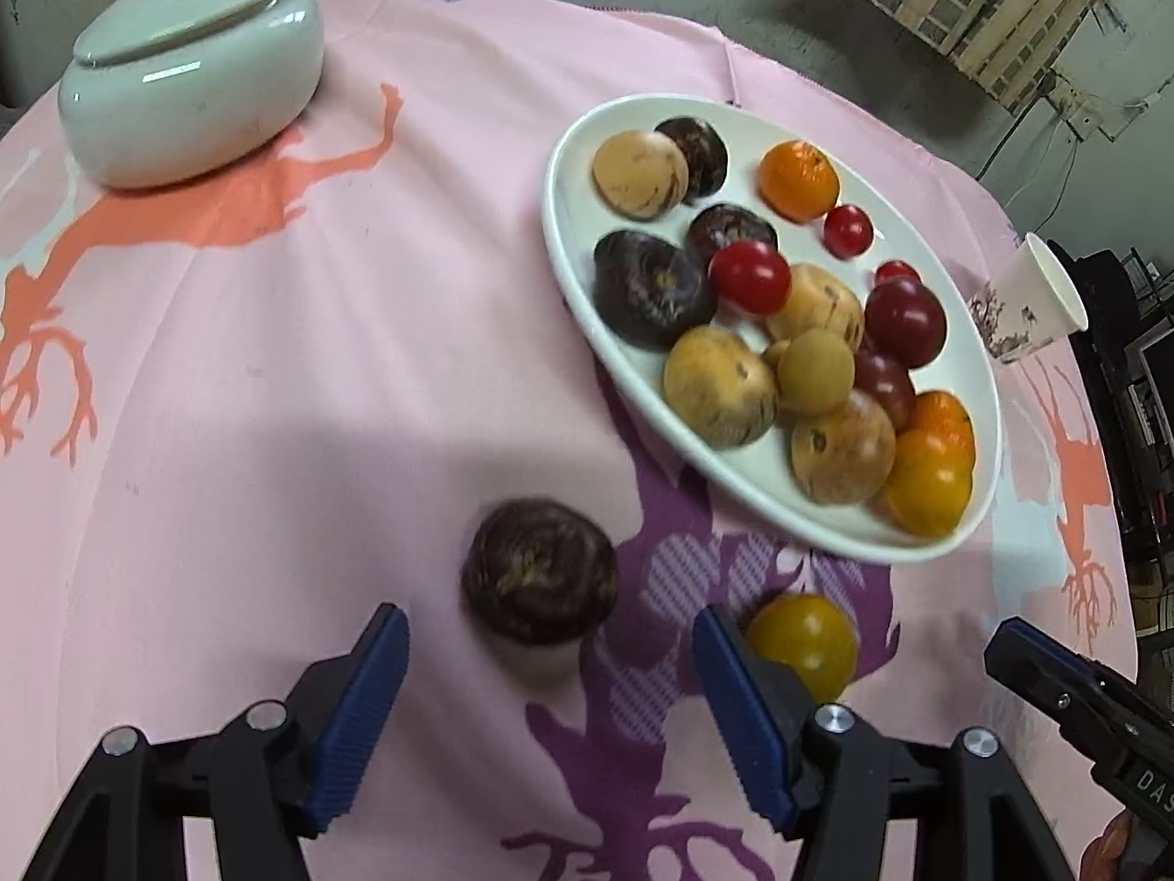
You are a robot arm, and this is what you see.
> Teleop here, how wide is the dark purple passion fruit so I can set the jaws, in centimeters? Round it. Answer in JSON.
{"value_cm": 4}
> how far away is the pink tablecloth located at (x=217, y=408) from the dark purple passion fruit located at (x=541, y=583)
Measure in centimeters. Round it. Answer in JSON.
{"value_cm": 12}
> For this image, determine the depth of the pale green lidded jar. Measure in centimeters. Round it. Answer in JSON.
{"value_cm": 13}
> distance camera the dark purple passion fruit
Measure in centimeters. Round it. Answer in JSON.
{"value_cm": 14}
